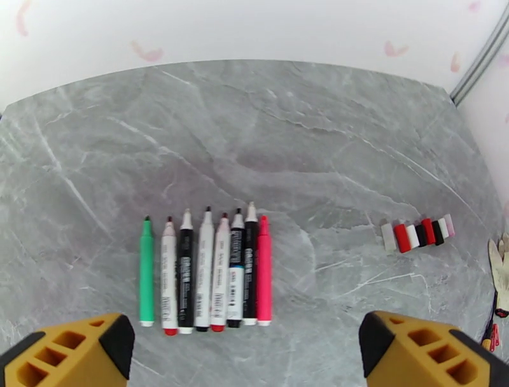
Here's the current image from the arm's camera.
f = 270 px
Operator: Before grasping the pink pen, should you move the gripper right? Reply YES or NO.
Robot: YES
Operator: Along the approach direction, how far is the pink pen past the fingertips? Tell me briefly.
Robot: 14.2 cm more.
